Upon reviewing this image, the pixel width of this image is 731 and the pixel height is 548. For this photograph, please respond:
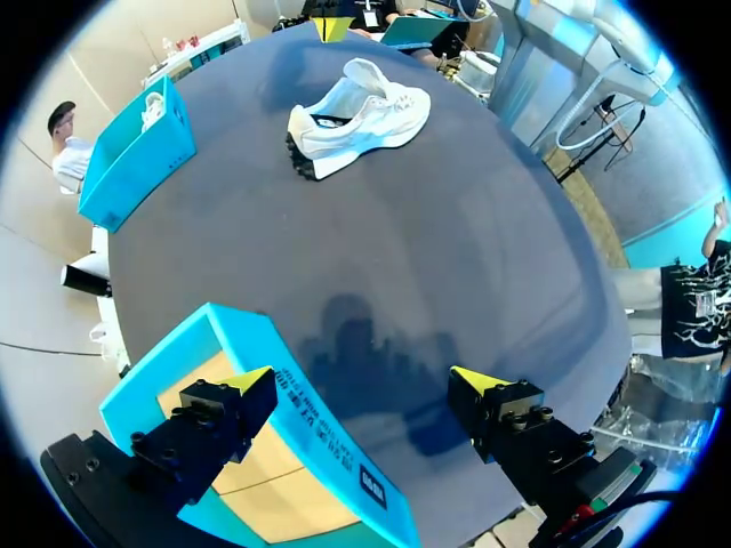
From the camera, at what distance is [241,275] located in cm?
32.9

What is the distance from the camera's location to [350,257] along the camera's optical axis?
1.110 feet

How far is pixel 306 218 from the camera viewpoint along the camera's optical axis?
13.79 inches

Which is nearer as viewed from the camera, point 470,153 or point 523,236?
point 523,236

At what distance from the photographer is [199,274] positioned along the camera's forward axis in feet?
1.076

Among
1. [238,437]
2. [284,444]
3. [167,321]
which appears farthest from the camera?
[167,321]

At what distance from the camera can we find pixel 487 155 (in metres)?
0.391

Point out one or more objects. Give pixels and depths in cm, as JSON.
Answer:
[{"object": "shoe", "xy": [360, 112], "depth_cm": 28.2}]

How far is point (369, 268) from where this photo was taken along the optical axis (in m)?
0.335

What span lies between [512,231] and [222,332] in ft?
1.433

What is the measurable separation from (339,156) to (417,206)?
14.6 cm

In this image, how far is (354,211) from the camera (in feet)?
1.162

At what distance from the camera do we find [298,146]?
304 mm

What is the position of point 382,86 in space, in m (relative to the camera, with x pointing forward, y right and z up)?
(0.285, 0.029, 0.299)

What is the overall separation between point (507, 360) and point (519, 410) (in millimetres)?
307

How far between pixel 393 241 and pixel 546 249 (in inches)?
11.64

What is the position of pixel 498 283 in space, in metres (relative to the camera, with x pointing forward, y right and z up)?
(0.335, 0.211, -0.007)

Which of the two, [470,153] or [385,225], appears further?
[470,153]
